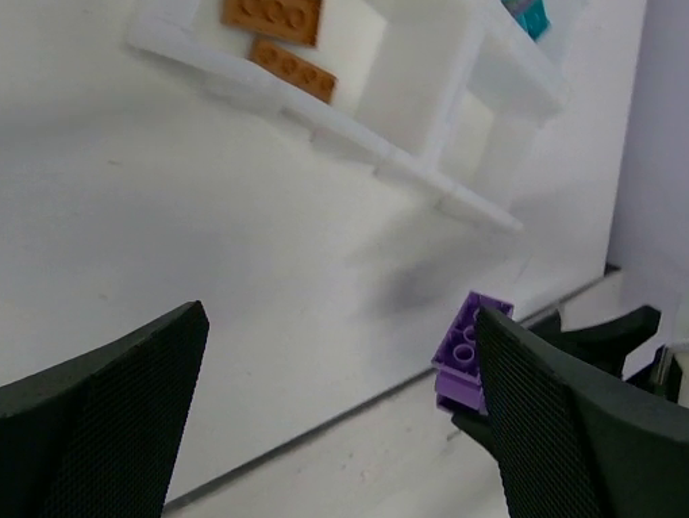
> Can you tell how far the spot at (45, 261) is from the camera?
approximately 282 millimeters
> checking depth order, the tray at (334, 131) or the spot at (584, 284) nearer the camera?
the tray at (334, 131)
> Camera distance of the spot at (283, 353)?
approximately 407 millimeters
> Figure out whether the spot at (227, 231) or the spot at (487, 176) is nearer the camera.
the spot at (227, 231)
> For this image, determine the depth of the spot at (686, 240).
approximately 713 millimeters
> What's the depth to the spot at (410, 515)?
approximately 597 millimeters
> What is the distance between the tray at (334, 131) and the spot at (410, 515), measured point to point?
approximately 479 millimeters
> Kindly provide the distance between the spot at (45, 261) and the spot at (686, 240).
approximately 767 millimeters
